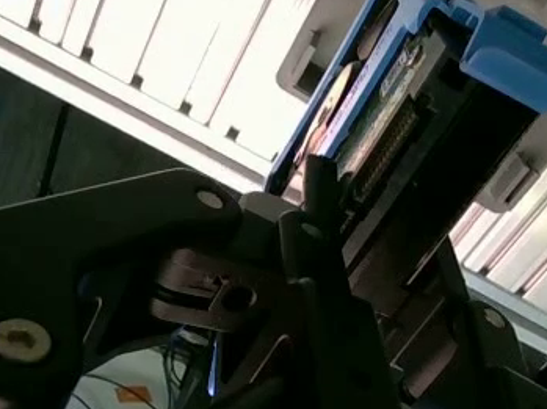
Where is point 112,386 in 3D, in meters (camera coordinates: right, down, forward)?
(-0.405, 0.458, 1.552)

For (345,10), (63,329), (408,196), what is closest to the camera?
(63,329)

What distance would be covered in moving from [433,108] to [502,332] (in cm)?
4.7

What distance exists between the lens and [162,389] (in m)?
1.536

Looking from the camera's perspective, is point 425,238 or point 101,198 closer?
point 101,198

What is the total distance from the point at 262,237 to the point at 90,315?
35 millimetres

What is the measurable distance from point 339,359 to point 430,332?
0.051 meters

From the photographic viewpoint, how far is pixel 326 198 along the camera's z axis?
0.442ft

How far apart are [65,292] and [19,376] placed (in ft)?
0.050

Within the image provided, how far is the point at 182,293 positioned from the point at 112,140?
4.407 ft

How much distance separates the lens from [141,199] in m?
0.105

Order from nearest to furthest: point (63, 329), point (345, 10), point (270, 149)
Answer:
point (63, 329) < point (345, 10) < point (270, 149)

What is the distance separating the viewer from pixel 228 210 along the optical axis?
0.113 meters

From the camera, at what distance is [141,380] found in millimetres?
1529

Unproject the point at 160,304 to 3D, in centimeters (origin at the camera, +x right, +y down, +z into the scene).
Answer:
(-2.0, 1.8, 10.9)

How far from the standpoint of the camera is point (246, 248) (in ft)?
0.373

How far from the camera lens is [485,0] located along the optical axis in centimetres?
41.5

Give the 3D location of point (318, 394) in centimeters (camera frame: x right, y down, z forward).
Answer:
(0.6, 2.4, 7.8)

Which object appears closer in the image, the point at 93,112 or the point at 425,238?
the point at 425,238

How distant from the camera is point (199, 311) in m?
0.112

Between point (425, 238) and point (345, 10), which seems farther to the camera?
point (345, 10)

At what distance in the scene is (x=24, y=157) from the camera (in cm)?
145.2
